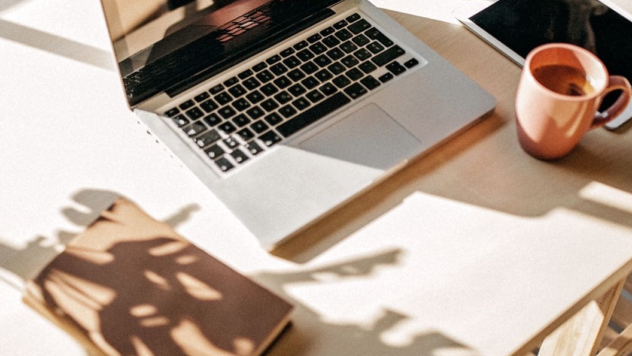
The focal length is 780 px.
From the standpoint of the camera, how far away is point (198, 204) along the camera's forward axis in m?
0.93

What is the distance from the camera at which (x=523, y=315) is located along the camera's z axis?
0.88 m

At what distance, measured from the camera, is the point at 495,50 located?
1.12 metres

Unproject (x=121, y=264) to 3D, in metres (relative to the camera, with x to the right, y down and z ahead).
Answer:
(-0.21, 0.09, 0.84)

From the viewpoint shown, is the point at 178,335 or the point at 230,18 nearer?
the point at 178,335

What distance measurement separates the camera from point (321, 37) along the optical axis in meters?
1.06

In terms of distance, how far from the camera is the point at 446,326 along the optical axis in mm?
861

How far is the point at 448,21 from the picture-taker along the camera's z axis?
1151 millimetres

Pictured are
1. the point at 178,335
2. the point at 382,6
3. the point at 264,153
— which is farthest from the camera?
the point at 382,6

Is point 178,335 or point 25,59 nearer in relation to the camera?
point 178,335

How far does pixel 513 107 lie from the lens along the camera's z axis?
1.07 m

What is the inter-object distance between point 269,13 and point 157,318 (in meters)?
0.46

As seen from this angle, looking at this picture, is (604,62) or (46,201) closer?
(46,201)

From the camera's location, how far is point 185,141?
3.11ft

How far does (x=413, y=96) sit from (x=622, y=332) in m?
0.74

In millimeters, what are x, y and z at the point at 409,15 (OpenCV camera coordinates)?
(134, -237, 1151)

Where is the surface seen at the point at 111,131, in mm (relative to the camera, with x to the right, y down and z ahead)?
(-264, -60, 985)

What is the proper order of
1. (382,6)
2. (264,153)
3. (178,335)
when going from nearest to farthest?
(178,335), (264,153), (382,6)

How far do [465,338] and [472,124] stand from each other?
30 cm

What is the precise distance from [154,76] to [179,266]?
0.88 feet

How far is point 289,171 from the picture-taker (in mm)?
934

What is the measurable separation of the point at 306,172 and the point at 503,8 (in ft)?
1.43

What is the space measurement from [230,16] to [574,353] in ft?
2.58
